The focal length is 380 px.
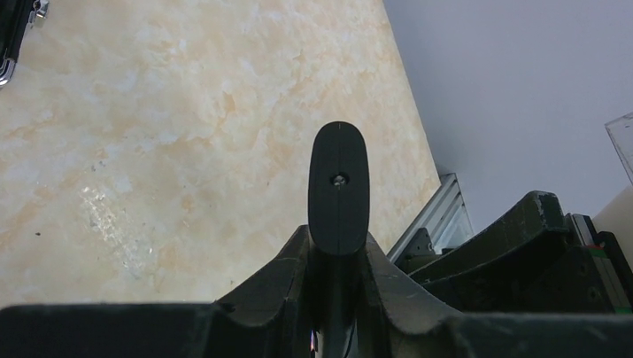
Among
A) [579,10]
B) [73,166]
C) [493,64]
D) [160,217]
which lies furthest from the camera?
[493,64]

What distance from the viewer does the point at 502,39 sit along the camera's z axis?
0.657 meters

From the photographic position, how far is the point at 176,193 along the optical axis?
329 mm

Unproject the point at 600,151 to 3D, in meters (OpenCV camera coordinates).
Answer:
(0.493, -0.049, 0.637)

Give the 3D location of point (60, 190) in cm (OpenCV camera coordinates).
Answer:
(-17.4, 0.8, 26.6)

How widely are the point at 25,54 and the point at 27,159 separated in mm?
71

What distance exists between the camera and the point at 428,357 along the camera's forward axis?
1.78 inches

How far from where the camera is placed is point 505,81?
680mm

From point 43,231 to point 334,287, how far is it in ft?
0.784

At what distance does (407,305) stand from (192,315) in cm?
5.6

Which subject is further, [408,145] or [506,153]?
[506,153]

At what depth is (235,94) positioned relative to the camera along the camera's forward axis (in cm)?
39.6

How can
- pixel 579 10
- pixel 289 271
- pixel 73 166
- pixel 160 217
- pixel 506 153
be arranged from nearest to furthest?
pixel 289 271 < pixel 73 166 < pixel 160 217 < pixel 579 10 < pixel 506 153

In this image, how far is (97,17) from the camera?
0.997 feet

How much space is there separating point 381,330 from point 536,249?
0.106 meters

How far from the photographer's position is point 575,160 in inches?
26.12

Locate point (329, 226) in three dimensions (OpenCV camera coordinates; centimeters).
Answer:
(0.3, 1.1, 9.1)

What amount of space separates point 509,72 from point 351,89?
0.317m

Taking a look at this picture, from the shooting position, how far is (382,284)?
94mm

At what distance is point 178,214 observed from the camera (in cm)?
32.7

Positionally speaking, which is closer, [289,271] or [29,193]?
[289,271]

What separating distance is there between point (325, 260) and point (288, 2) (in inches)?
18.10

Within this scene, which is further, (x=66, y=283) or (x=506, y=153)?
(x=506, y=153)
